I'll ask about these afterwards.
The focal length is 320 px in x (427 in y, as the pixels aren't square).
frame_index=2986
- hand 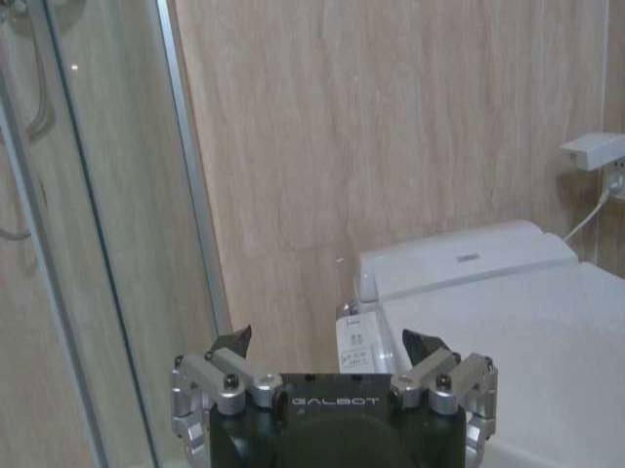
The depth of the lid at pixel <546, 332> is 50.3 centimeters.
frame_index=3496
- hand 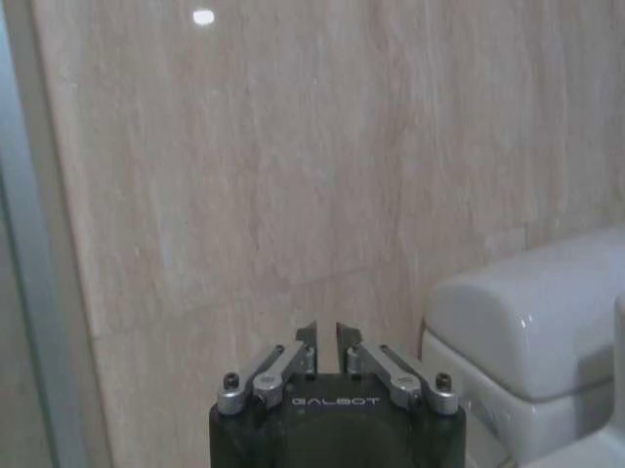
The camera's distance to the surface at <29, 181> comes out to 28.5 centimeters.
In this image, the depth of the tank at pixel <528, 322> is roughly 26.7 centimeters.
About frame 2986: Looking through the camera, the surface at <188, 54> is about 81.0 centimeters away.
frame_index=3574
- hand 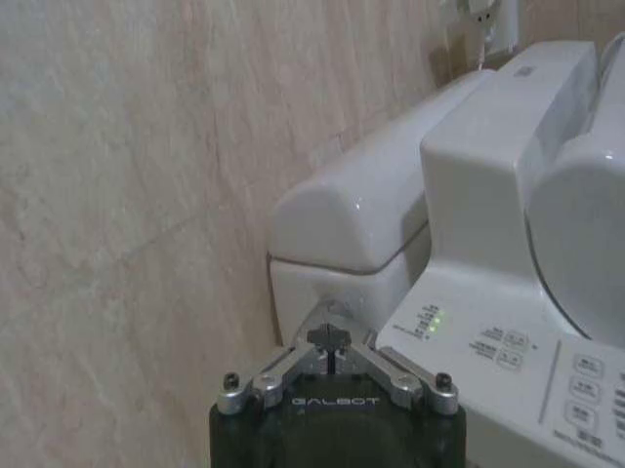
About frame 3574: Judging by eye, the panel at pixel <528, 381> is 16.9 centimeters from the camera.
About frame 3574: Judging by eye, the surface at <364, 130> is 56.1 centimeters from the camera.
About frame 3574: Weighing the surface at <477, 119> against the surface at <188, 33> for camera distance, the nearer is the surface at <477, 119>.
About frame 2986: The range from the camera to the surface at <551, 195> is 88.1 centimeters.
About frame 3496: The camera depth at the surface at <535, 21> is 45.9 centimeters.
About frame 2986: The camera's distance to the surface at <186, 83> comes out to 80.7 centimeters.
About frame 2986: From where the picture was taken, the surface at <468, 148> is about 85.3 centimeters away.
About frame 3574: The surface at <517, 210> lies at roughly 20.4 centimeters from the camera.
